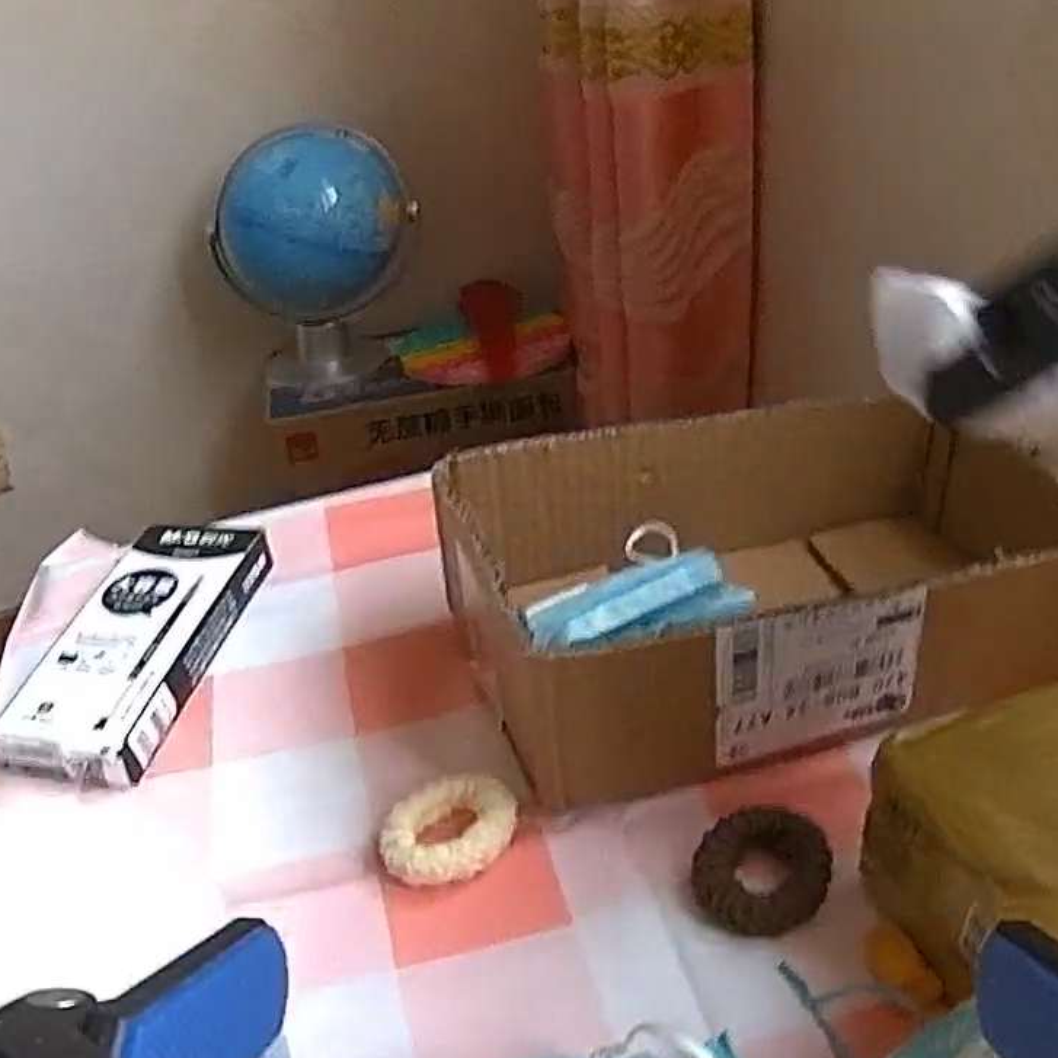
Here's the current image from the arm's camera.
**Question:** In the picture, would the cardboard box located at (980, 579) be moved right or left to get to the brown scrunchie?
**Answer:** Left.

**Question:** The cardboard box located at (980, 579) remains still. In the picture, must the brown scrunchie travel down or up to get to it?
**Answer:** Up.

**Question:** Is the brown scrunchie wider than what fits between fingers that open to 20 millimeters? Yes or no?
**Answer:** Yes.

